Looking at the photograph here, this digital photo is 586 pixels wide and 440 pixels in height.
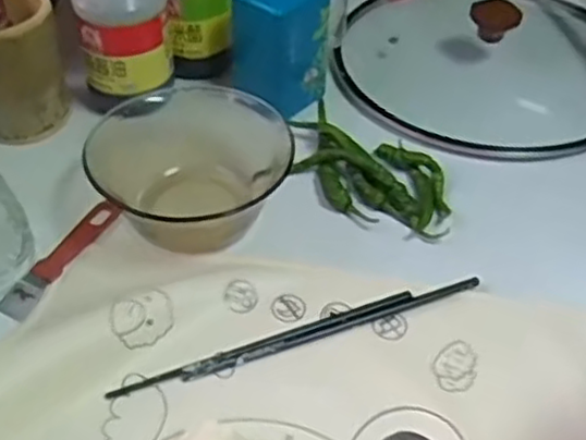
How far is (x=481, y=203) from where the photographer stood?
0.73 metres

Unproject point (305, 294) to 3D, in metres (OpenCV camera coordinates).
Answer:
(0.010, 0.058, 0.600)

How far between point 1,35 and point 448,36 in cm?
49.2

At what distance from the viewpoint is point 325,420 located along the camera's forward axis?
52.4cm

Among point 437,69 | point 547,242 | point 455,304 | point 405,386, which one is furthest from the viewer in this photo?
point 437,69

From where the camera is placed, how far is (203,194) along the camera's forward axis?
0.67 m

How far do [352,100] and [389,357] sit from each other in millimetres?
302

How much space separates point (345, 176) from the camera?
0.70 metres

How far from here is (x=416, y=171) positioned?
0.70 metres

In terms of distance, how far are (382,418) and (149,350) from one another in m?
0.17

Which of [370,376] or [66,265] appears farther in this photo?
[66,265]

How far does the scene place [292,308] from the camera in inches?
23.31

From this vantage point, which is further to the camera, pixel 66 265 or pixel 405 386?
pixel 66 265

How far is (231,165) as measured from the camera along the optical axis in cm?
70.0

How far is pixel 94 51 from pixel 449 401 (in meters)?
0.43

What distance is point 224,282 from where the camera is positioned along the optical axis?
59.6 centimetres

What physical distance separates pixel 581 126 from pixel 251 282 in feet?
1.64

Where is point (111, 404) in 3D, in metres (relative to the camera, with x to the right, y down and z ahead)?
(-0.125, 0.127, 0.527)

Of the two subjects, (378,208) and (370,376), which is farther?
(378,208)

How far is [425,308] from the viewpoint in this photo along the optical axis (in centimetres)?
59.3

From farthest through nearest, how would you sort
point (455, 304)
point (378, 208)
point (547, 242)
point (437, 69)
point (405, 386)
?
point (437, 69) > point (547, 242) > point (378, 208) > point (455, 304) > point (405, 386)

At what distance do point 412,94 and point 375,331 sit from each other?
37.6 cm

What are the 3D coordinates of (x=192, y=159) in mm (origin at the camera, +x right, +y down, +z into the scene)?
(-91, -55, 690)
